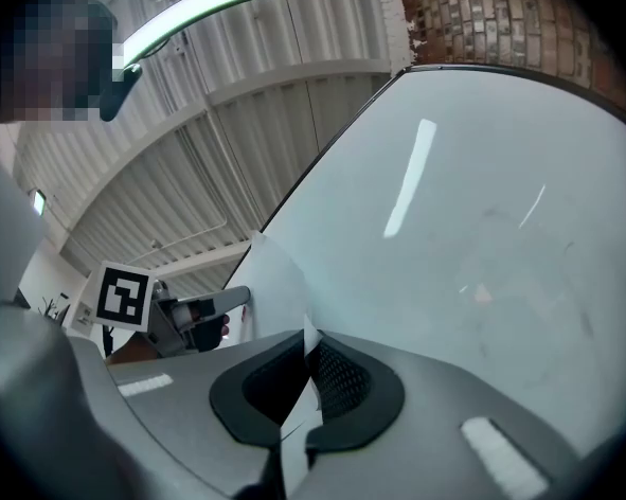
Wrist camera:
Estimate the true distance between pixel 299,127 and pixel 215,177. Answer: 3.2ft
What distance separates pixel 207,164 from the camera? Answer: 4.3ft
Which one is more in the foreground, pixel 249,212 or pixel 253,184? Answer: pixel 253,184
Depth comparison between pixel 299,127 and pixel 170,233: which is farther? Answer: pixel 170,233
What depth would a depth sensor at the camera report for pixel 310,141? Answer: 4.5ft
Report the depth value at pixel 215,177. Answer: 4.7ft
